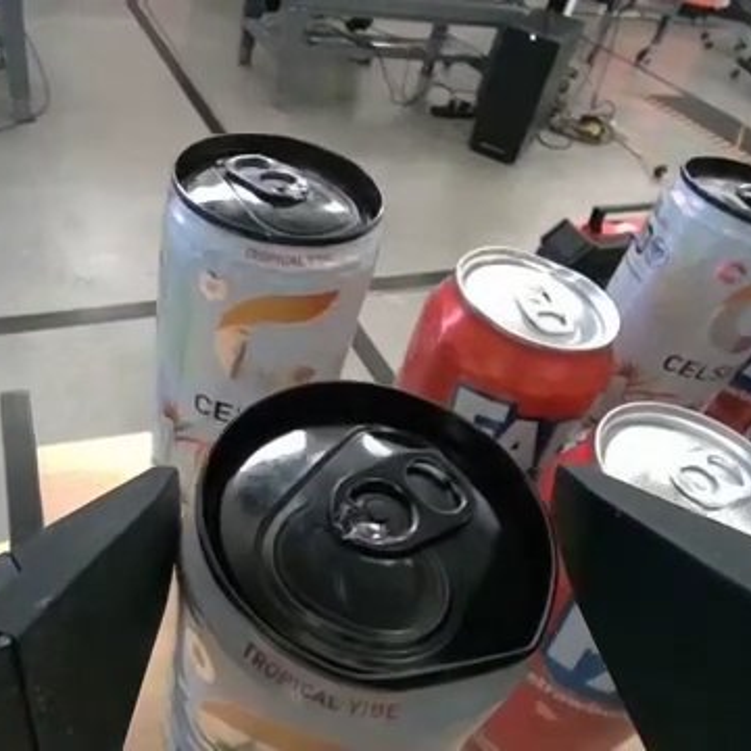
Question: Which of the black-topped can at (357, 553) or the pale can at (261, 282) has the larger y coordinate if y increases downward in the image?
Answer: The black-topped can

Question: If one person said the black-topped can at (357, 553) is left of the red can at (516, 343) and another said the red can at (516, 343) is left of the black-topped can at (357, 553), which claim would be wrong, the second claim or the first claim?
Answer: The second claim

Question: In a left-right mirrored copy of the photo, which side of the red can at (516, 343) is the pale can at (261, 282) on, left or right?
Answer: Right

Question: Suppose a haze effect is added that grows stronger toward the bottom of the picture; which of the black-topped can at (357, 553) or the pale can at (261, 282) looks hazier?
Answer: The black-topped can

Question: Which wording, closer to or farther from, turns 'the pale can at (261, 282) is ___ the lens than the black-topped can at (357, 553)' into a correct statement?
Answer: Farther from

